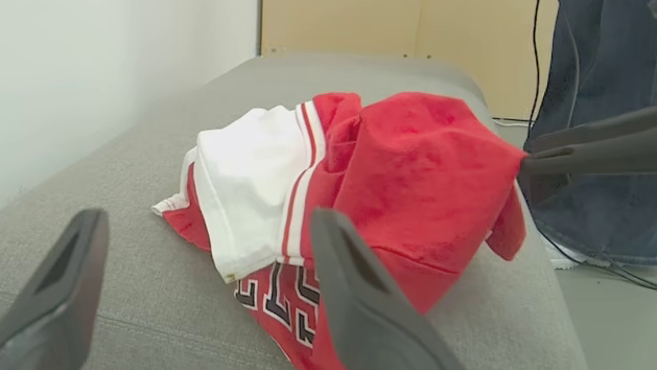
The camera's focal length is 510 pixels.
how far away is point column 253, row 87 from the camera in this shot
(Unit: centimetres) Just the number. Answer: 85.2
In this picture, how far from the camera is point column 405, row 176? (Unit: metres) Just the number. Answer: 0.312
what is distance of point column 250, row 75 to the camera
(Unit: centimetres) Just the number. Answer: 93.2
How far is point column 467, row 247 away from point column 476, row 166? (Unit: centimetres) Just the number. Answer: 4.7
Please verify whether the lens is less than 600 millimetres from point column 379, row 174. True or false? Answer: True.
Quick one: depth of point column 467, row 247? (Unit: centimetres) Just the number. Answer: 31.3
